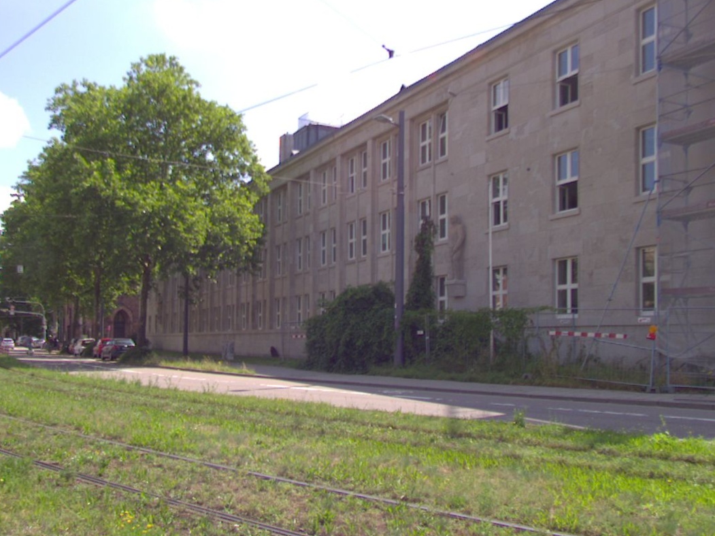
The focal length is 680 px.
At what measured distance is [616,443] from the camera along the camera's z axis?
30.6ft

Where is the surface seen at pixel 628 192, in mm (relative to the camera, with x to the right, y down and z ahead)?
(8061, -2147, 21781)

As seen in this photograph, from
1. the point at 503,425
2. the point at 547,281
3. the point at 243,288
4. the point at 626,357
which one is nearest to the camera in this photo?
the point at 503,425

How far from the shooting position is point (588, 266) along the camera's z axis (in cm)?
2278

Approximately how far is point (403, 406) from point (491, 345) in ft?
28.5

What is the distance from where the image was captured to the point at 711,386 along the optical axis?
16906 mm

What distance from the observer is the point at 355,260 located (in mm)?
36212

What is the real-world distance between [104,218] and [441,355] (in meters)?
22.9

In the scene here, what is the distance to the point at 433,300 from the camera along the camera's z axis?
80.7 ft

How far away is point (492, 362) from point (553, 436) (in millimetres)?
11152

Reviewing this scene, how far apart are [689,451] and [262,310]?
4004 cm

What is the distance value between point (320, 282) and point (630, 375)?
23.3 metres

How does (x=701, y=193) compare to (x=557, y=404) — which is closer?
(x=557, y=404)

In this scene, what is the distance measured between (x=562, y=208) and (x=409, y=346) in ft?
23.4

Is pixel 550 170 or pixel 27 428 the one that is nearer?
pixel 27 428

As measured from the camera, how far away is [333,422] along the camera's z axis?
429 inches

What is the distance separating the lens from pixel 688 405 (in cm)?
1480

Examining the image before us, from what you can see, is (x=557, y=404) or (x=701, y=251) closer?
(x=557, y=404)

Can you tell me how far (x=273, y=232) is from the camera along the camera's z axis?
46168mm

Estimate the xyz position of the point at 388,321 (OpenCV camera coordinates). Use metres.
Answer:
(1.02, 1.80, 23.62)

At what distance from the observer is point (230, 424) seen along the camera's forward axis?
10.2m

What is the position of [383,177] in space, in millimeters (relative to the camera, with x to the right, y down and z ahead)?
(1200, -4407, 35245)

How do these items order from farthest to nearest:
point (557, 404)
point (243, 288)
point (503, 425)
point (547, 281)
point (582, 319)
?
1. point (243, 288)
2. point (547, 281)
3. point (582, 319)
4. point (557, 404)
5. point (503, 425)
